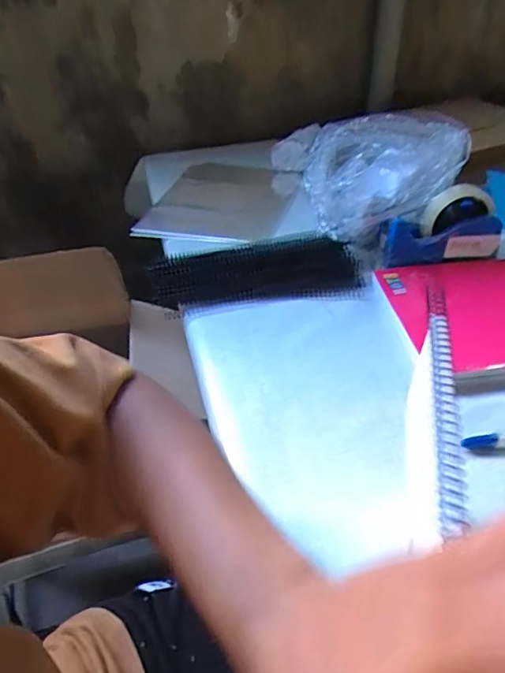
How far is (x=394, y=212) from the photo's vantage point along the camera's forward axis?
0.62 m

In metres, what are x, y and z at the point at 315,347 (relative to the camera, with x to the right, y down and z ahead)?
(0.075, 0.014, 0.571)

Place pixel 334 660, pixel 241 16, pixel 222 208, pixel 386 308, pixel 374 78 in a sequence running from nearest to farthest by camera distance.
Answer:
pixel 334 660 → pixel 386 308 → pixel 222 208 → pixel 241 16 → pixel 374 78

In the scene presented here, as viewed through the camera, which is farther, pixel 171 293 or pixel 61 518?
pixel 171 293

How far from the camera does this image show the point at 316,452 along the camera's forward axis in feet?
1.51

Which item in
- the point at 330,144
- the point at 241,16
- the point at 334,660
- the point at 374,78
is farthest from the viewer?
the point at 374,78

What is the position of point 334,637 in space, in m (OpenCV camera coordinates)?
(0.027, 0.101, 0.161)

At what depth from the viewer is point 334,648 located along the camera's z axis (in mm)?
157

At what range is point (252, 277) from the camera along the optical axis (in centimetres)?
66.5

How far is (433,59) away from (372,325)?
3.156 ft

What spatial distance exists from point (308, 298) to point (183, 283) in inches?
6.84

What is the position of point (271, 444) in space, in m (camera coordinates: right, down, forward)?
(0.019, 0.105, 0.470)

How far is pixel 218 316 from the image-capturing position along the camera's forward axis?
615 mm

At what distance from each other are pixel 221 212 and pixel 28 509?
27.02 inches

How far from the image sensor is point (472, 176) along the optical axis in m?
0.93

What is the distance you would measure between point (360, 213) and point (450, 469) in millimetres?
467

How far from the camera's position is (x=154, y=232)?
0.79m

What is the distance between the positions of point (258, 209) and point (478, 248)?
0.39 m

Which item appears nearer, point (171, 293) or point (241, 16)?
point (171, 293)

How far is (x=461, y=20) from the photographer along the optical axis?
116.0 cm

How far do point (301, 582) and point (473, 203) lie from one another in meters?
0.58

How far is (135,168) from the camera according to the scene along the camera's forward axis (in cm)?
110.7

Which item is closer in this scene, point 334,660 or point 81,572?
point 334,660
